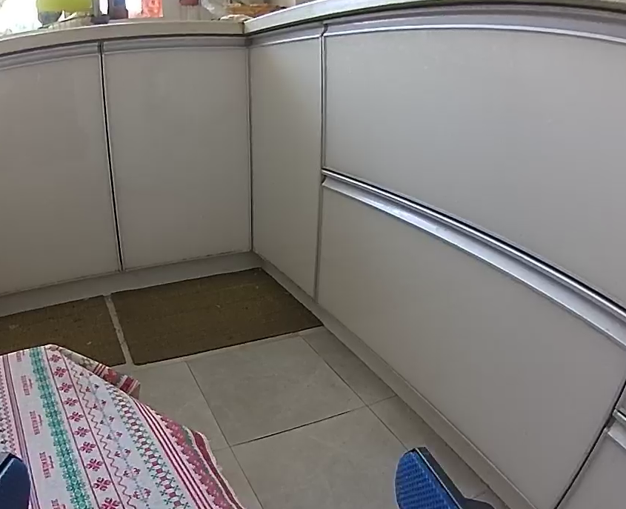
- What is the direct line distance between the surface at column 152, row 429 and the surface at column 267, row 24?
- 38.1in
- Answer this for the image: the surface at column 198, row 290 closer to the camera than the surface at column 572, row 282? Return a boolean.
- false
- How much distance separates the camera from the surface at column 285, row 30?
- 39.5in
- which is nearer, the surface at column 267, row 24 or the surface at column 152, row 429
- the surface at column 152, row 429
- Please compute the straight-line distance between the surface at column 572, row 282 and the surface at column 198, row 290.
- 40.5in
